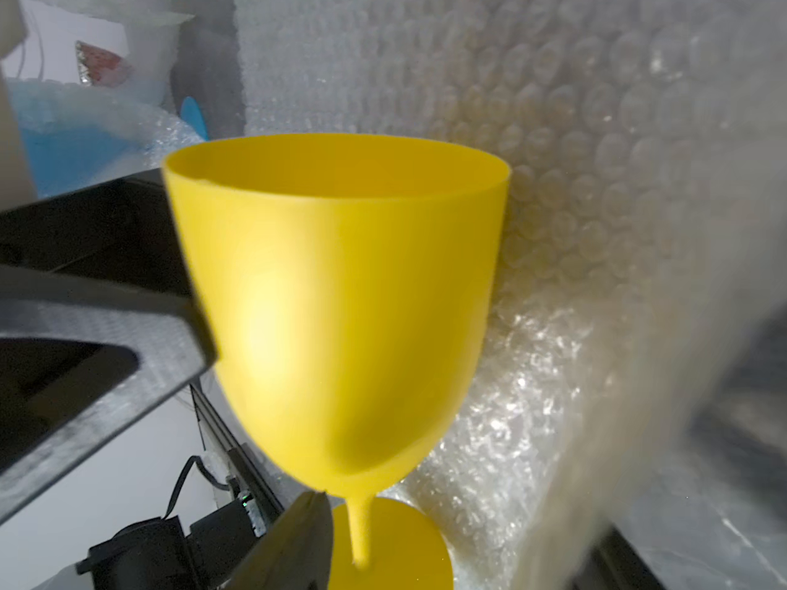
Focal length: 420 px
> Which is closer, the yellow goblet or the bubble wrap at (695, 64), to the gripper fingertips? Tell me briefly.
The yellow goblet is nearest.
